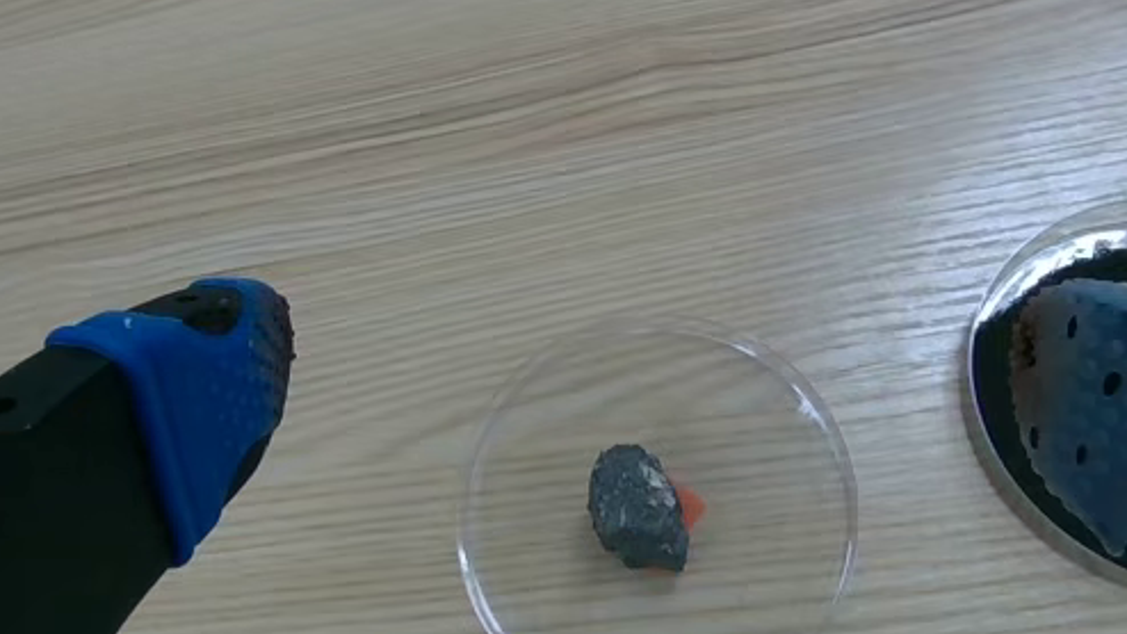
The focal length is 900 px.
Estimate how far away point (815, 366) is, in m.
0.21
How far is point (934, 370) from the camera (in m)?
0.21
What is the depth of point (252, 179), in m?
0.27
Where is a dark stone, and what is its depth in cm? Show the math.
Pixel: (635, 505)
Edge pixels: (638, 448), (638, 566)
Size in pixels = 566 - 448 = 118 px
True size ≈ 2.6 cm
Depth = focal length · true size / size in pixels = 900 · 2.6 / 118 = 19.8 cm
